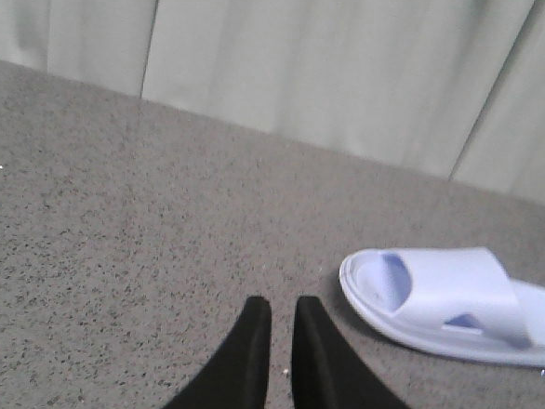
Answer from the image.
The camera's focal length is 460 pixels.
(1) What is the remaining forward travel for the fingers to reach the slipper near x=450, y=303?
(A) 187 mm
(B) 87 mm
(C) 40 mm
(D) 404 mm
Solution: (A) 187 mm
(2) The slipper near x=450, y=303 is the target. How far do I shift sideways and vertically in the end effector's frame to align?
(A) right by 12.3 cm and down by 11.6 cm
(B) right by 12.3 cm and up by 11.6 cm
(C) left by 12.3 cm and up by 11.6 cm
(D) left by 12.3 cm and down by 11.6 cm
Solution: (A) right by 12.3 cm and down by 11.6 cm
